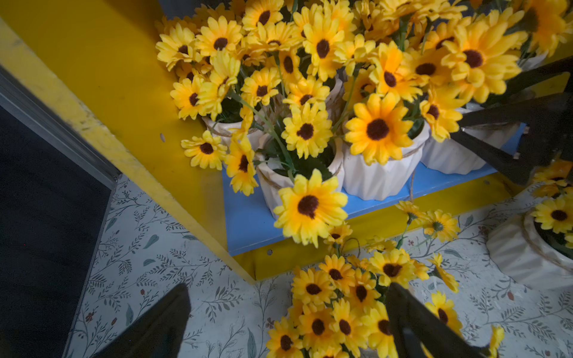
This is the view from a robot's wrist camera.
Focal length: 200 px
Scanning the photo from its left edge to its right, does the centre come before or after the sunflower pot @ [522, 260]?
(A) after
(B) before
(B)
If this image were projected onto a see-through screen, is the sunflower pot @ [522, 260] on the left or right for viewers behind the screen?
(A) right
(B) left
(B)
